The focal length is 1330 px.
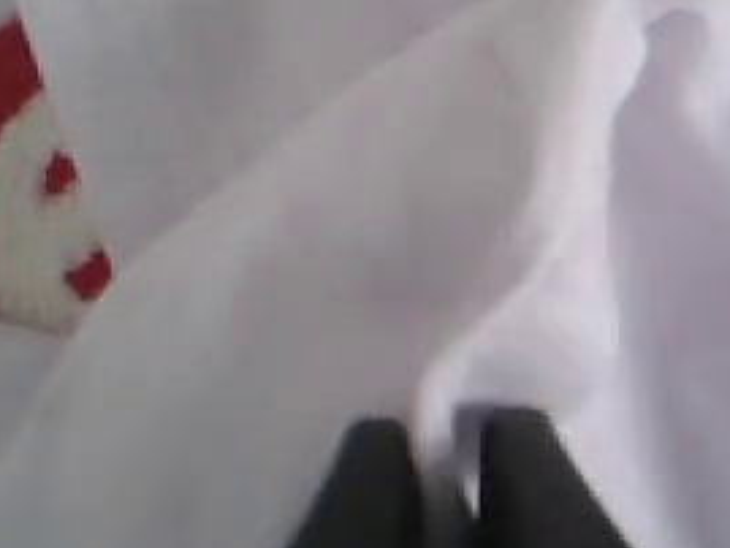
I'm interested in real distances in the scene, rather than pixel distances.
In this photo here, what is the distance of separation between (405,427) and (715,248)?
49mm

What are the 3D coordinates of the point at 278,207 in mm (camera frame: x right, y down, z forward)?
(-10, -8, 158)

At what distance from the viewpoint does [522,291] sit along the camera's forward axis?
0.453 feet

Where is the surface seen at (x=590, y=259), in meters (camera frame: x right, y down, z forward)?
(0.025, -0.002, 0.147)

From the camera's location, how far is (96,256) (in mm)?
204

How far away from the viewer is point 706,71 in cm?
13.9

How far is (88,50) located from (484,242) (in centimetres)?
7.5

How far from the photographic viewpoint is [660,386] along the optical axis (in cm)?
15.2

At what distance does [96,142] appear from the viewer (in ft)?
0.629

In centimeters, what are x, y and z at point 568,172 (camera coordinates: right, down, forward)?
(2.1, -1.0, 13.7)

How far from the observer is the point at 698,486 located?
0.151m

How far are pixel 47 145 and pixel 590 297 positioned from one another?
0.312ft

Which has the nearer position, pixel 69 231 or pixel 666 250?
pixel 666 250

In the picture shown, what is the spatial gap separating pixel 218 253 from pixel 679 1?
0.203ft

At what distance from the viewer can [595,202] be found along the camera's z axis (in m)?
0.145

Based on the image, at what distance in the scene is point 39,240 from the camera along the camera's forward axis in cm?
20.9

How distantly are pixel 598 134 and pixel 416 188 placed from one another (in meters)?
0.021

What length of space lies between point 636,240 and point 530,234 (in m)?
0.018

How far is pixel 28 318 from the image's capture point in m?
0.213

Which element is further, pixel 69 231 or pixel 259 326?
pixel 69 231
